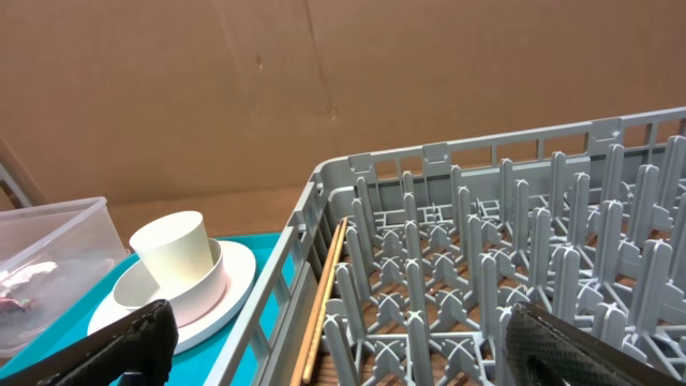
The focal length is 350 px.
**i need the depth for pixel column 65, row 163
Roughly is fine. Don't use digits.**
Seventy-five centimetres

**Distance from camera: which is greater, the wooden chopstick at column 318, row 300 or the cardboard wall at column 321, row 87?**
The cardboard wall

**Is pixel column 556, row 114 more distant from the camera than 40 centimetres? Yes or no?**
Yes

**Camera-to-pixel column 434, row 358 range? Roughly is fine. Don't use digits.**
Twenty-seven centimetres

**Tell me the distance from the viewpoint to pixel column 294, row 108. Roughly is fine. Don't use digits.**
Sixty centimetres

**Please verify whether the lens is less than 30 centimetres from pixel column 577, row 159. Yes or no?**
No

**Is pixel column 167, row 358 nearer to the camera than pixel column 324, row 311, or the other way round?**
Pixel column 167, row 358

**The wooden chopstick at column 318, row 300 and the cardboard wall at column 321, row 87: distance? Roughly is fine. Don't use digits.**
Thirty-seven centimetres

